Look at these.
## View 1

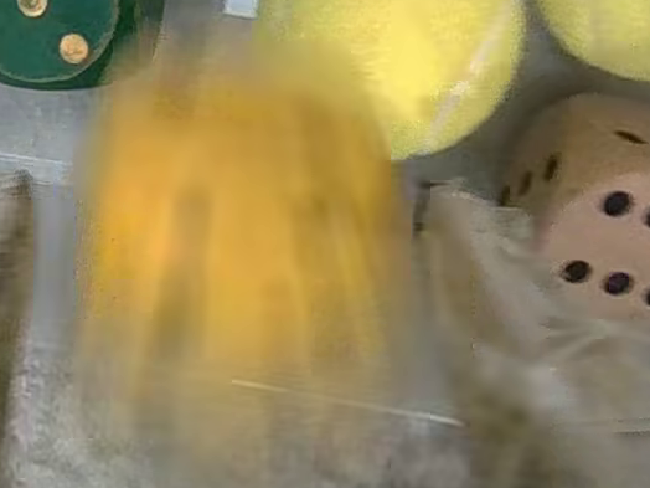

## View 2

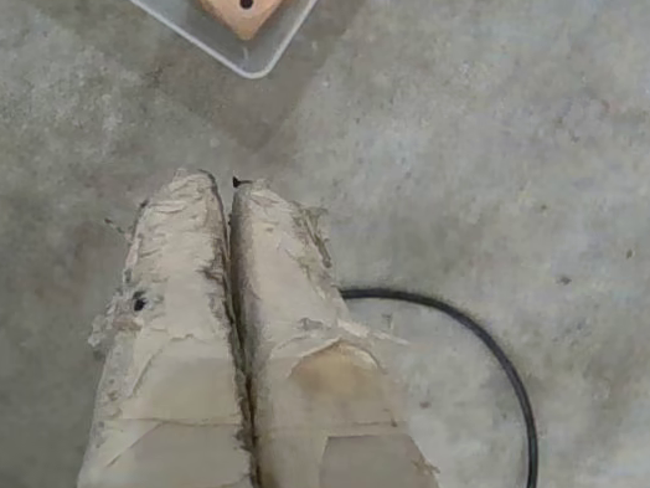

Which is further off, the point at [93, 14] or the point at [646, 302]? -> Farther: the point at [646, 302]
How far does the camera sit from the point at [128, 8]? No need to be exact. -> Maybe 47 cm.
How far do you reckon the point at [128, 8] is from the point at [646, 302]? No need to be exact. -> roughly 37 cm
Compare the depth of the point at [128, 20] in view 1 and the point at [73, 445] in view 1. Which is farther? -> It's the point at [73, 445] in view 1.
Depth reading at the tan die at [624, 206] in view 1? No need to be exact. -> The camera is 22 cm from the tan die at [624, 206] in view 1.
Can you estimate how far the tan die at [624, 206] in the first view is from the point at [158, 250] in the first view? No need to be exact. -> About 13 cm, straight-line.
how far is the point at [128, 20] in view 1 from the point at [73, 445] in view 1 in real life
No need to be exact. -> The distance is about 20 cm.
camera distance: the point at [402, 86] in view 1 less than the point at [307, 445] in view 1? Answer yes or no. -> Yes.
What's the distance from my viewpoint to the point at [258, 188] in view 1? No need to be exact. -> I'd say 13 cm.
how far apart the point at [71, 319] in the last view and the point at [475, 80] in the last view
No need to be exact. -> They're about 29 cm apart.
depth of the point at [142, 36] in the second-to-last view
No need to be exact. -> I'd say 20 cm.
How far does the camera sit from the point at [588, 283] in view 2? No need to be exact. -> Approximately 54 cm.
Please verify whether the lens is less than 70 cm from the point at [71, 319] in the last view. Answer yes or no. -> Yes.
